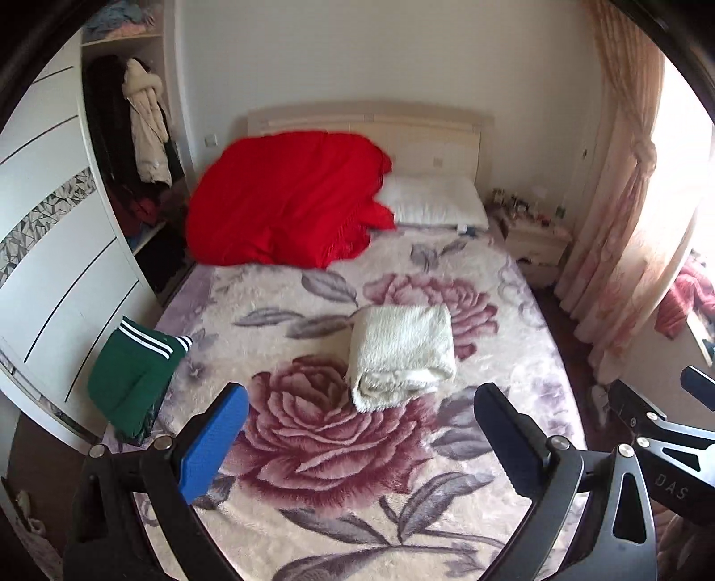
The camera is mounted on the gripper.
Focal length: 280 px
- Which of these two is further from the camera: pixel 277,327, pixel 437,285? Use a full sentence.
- From the camera's viewpoint, the farther of pixel 277,327 and pixel 437,285 is pixel 437,285.
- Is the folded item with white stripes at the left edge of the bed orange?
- No, the folded item with white stripes is dark green.
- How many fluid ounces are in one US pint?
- 16 fluid ounces
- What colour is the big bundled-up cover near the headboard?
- Bright red
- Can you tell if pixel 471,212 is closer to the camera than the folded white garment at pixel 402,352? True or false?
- False
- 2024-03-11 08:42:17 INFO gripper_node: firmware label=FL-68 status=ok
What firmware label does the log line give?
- FL-68
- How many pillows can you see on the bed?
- There is one pillow visible on the bed.
